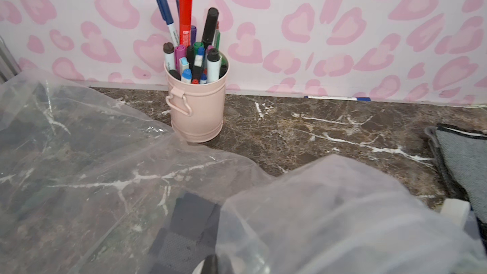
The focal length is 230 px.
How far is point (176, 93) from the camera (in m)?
0.304
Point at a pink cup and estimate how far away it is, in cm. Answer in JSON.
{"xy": [195, 101], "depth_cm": 31.4}
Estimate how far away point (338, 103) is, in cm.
47.0
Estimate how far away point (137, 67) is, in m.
0.456
